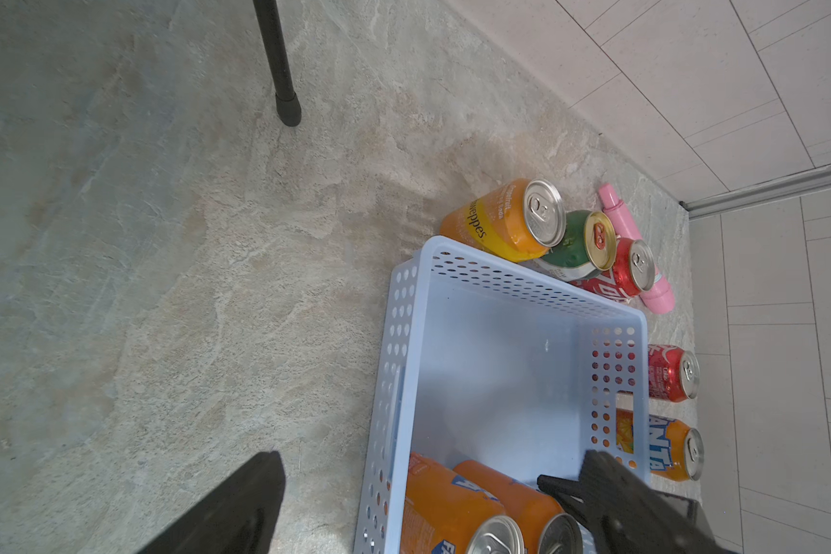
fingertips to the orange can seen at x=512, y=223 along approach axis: 18.3 centimeters
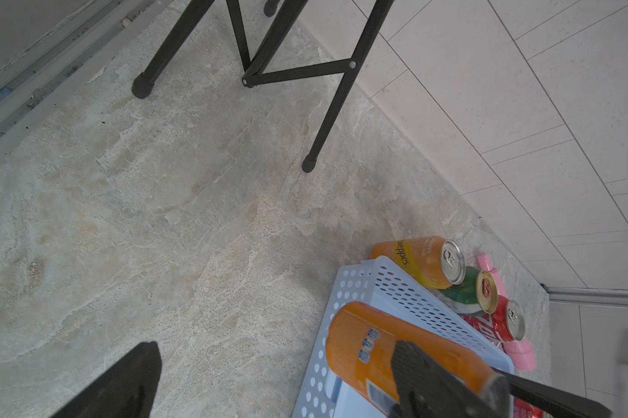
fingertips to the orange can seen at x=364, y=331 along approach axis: 7.1 centimeters
